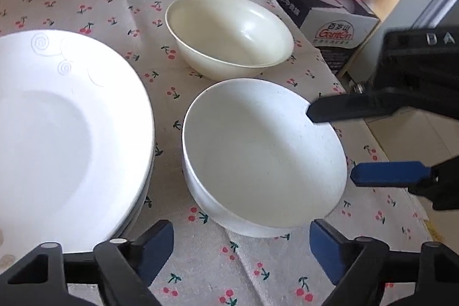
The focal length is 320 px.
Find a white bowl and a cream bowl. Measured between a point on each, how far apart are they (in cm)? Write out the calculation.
White bowl: at (265, 156), depth ≈ 21.4 cm
Cream bowl: at (228, 33), depth ≈ 30.4 cm
Gap in the image plane ≈ 12.6 cm
Depth gap = 30.4 − 21.4 = 9.0 cm
Straight-line distance = √(gap in the image plane² + depth gap²) = √(12.6² + 9.0²) = 15.5 cm
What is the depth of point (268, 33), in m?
0.288
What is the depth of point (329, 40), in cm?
70.2
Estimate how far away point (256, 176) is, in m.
0.204
